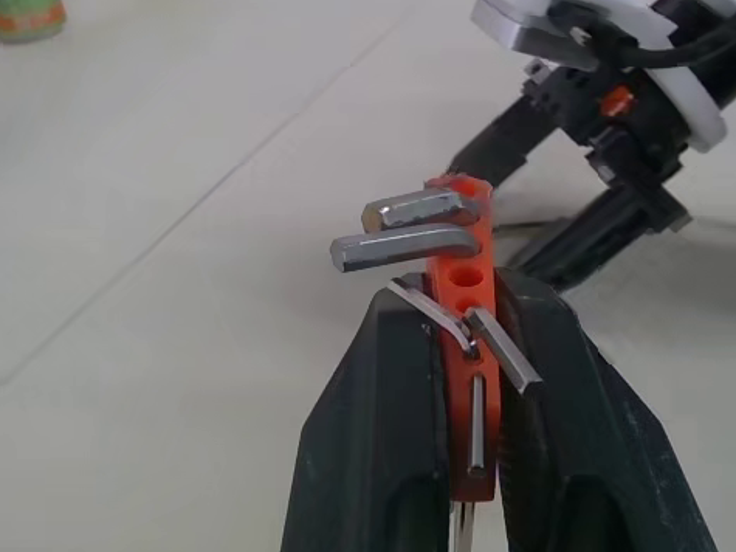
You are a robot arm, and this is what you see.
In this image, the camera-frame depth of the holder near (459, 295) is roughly 0.08m.
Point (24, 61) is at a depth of 0.45m.
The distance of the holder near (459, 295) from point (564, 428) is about 0.03m.
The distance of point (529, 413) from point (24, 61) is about 0.50m.
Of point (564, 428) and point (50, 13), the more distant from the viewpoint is point (50, 13).
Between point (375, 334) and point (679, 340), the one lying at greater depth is point (679, 340).
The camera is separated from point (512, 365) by 0.07m.
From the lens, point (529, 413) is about 0.06m away.
